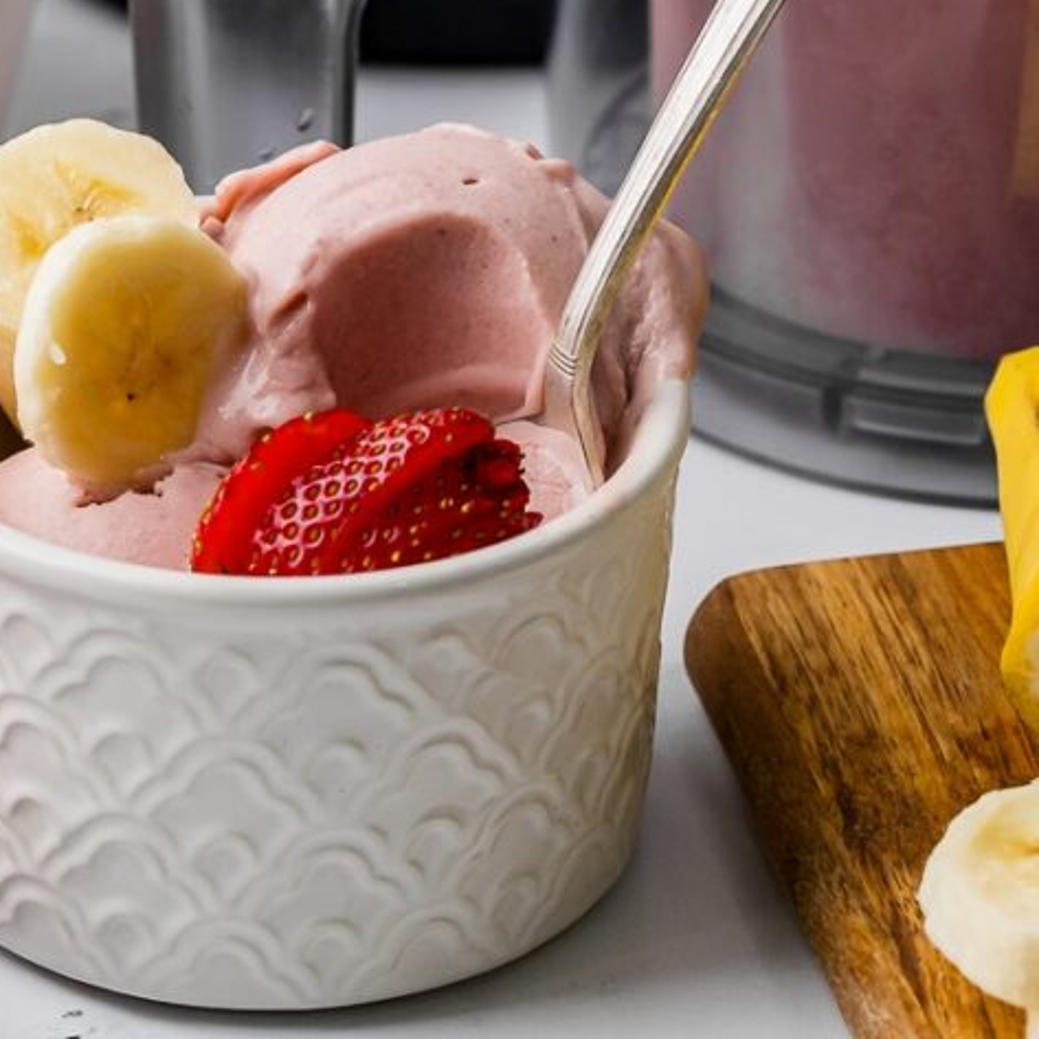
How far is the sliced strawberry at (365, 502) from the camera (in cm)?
66.4
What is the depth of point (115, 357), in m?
0.679
